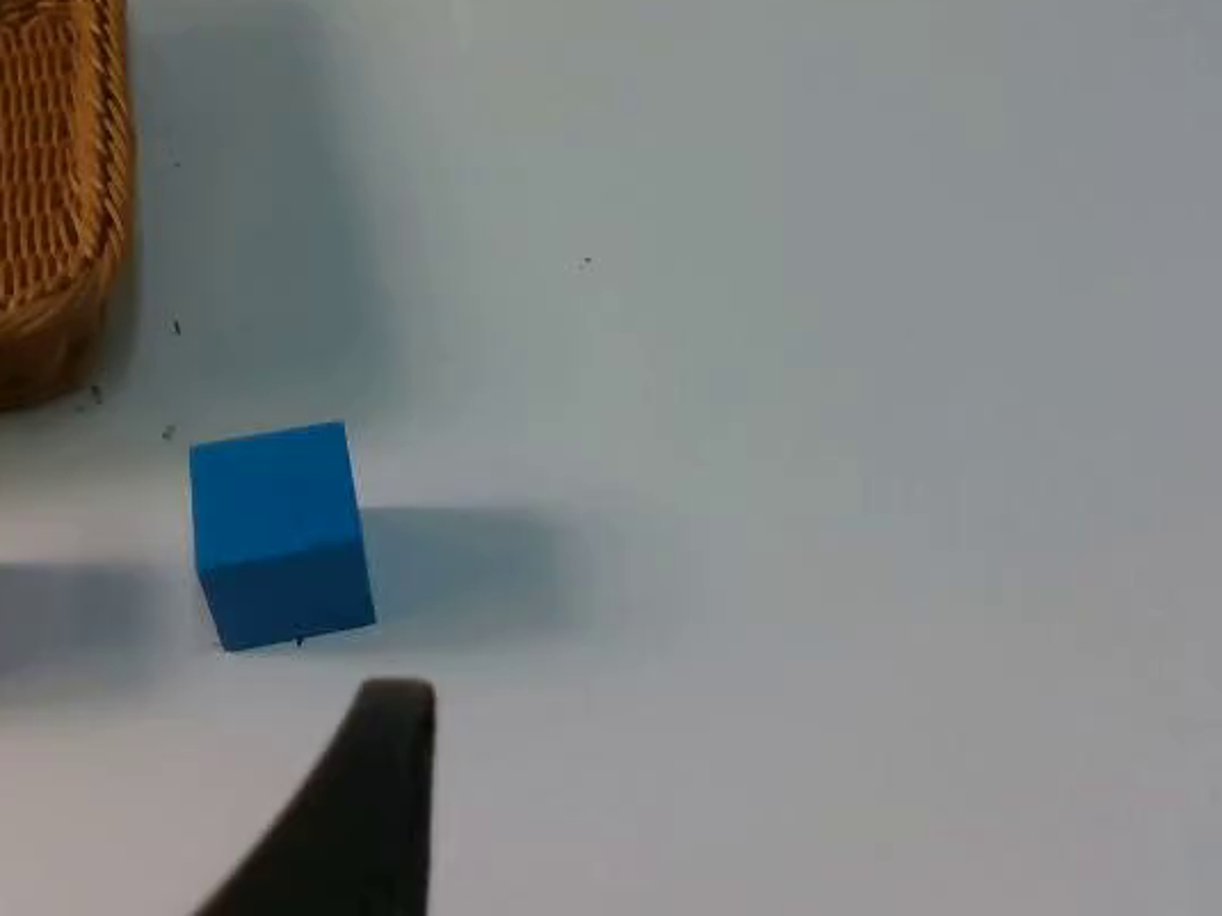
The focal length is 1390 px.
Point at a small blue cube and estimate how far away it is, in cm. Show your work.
Location: (282, 531)
Edge pixels: (261, 432), (294, 642)
Span in the image = sqrt((294 - 261)**2 + (642 - 432)**2) = 213 px
True span ~ 6.9 cm
Distance from the camera = focal length * true span / span in the image = 1390 * 6.9 / 213 = 45.0 cm
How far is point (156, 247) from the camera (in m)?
0.580
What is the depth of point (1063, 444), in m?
0.494
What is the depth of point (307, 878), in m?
0.083
